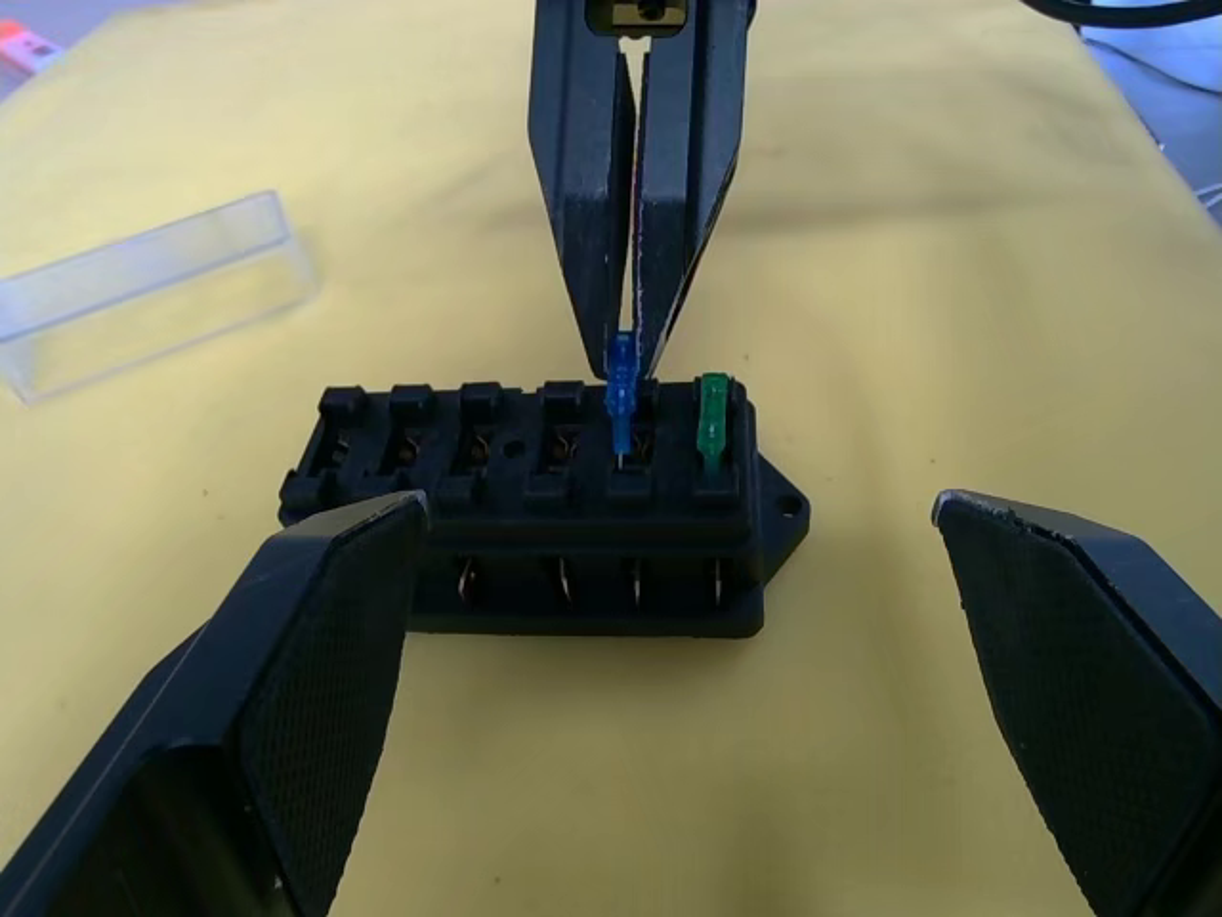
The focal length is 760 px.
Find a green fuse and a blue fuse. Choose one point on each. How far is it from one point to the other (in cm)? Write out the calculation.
Green fuse: at (713, 415), depth ≈ 13.3 cm
Blue fuse: at (623, 407), depth ≈ 13.2 cm
Offset across the image ≈ 1.6 cm
Depth offset = 13.3 - 13.2 = 0.1 cm
Distance = √(offset across the image² + depth offset²) = √(1.6² + 0.1²) = 1.6 cm
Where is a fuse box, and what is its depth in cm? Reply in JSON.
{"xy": [545, 518], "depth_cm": 13.4}
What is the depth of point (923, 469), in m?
0.159
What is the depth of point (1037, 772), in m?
0.078
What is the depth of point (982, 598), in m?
0.090
